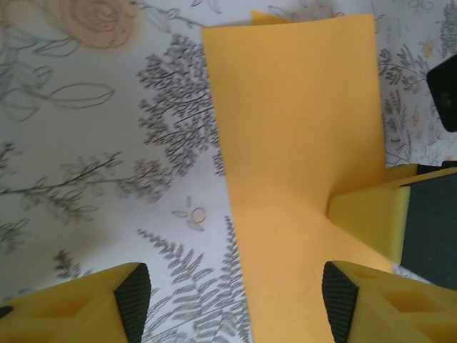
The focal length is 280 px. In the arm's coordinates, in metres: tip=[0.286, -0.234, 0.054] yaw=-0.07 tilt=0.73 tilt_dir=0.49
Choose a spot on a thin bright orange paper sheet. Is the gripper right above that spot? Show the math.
Thin bright orange paper sheet: pixel (297, 106)
Spot straight below the gripper: (182, 242)
Offset right in the picture ≈ 0.066 m
Offset up in the picture ≈ 0.063 m
Picture right, in the arm's axes = (cos(yaw), sin(yaw)) = (cos(-0.07), sin(-0.07)) = (0.998, -0.070)
Picture up, in the arm's axes = (-sin(yaw), cos(yaw)) = (0.070, 0.998)
Move = offset right × picture right + offset up × picture up = 0.066 × (0.998, -0.070) + 0.063 × (0.070, 0.998) = (0.070, 0.058) m
Goal = tip + move = (0.286, -0.234) + (0.070, 0.058) = (0.356, -0.176) m
Distance to move = √(0.070² + 0.058²) = 0.091 m
Lined up (within 0.02 m)? 0.091 ≥ 0.02, so no
